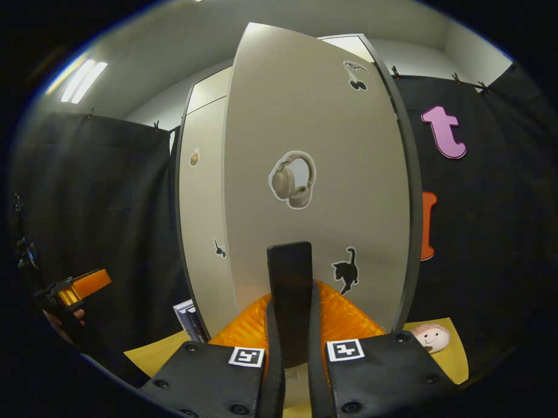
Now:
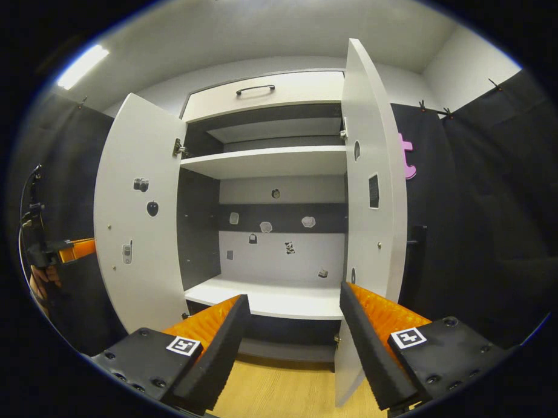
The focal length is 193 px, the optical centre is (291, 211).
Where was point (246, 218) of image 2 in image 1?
hidden
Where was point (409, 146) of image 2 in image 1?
[454, 121]
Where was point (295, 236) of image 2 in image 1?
hidden
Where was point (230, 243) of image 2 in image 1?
hidden
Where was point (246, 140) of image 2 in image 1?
hidden
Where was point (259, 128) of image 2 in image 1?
hidden
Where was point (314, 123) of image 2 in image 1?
hidden
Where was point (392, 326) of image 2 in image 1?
on the gripper
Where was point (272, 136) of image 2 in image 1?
hidden
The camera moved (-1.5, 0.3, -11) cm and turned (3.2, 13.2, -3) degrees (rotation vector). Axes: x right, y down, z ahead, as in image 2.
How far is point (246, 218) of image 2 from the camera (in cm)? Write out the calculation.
Match in image 1: hidden, so can't triangulate
Estimated depth ≈ 76.2 cm
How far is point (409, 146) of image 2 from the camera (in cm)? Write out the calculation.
Match in image 1: (454, 121)
Lens distortion: too large to triangulate
Estimated depth ≈ 81.5 cm
